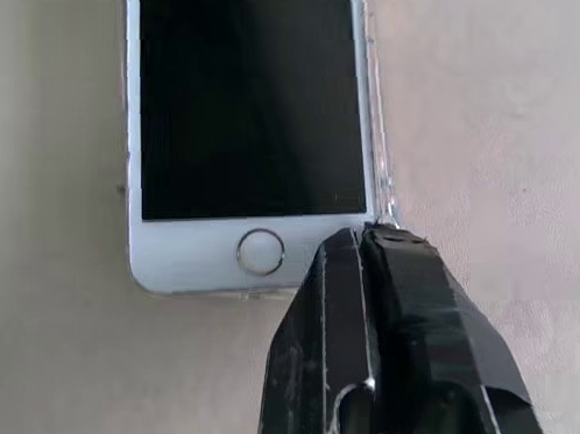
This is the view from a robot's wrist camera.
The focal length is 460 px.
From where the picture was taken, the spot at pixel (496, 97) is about eleven centimetres away.
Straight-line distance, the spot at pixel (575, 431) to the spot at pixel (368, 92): nine centimetres.
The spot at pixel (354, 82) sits ten centimetres from the camera.
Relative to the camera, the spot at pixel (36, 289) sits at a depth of eleven centimetres.
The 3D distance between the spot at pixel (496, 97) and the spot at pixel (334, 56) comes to four centimetres.
